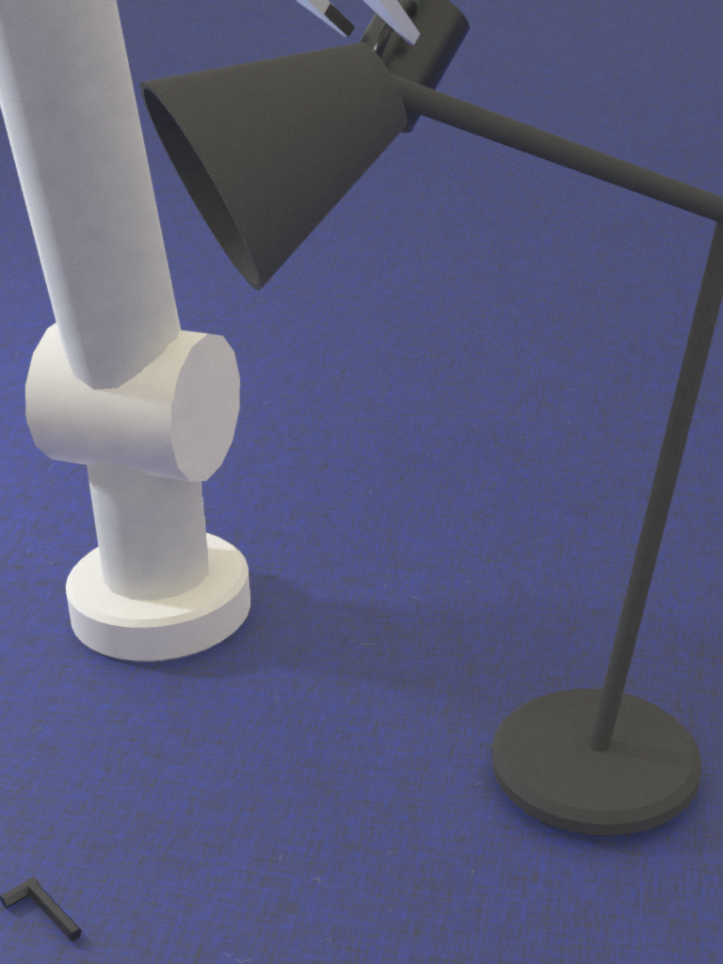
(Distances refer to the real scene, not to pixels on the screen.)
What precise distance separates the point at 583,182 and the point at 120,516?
117.9 centimetres

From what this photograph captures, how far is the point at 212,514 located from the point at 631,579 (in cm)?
44.2

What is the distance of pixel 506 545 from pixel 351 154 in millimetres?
538

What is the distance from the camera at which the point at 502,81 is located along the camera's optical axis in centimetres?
247.5

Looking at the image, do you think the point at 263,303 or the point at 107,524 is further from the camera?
the point at 263,303

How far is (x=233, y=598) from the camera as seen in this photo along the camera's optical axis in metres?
0.95

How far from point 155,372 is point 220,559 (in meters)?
0.18

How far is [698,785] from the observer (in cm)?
80.1

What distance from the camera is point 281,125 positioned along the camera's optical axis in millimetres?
547

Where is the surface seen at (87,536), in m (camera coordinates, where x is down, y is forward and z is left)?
(0.043, 1.094, 0.218)

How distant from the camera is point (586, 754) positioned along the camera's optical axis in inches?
32.01

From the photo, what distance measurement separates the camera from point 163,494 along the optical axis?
910mm

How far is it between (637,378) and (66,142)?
0.71 meters

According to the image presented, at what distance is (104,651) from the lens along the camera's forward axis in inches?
37.09

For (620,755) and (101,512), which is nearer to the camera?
(620,755)

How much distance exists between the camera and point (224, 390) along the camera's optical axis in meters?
0.92

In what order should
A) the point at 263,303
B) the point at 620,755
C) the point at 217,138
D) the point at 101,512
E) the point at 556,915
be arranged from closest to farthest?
1. the point at 217,138
2. the point at 556,915
3. the point at 620,755
4. the point at 101,512
5. the point at 263,303

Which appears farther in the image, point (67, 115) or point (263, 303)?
point (263, 303)

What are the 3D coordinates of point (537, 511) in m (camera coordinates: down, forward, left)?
(0.024, 1.105, -0.141)

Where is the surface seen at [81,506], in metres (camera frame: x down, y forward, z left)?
(0.020, 1.138, 0.231)

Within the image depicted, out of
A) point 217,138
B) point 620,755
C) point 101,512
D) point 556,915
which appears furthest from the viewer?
point 101,512

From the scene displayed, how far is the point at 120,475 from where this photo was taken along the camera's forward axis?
900 millimetres

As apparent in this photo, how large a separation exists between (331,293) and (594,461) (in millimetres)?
486
